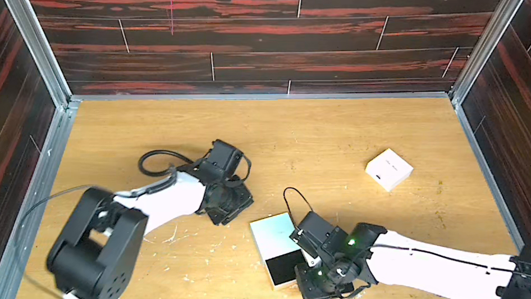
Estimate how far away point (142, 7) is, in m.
1.002
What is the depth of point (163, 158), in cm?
93.7
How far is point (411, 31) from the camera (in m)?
1.078
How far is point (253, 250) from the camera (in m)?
0.916
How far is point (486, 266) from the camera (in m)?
0.485
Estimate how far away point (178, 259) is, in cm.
91.9
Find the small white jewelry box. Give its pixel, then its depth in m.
(388, 170), 1.030 m
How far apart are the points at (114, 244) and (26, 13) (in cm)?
76.0
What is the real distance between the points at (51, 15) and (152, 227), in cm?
72.2
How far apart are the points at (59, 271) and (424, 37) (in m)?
1.007
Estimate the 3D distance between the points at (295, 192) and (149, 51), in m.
0.583
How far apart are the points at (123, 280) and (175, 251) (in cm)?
41.3
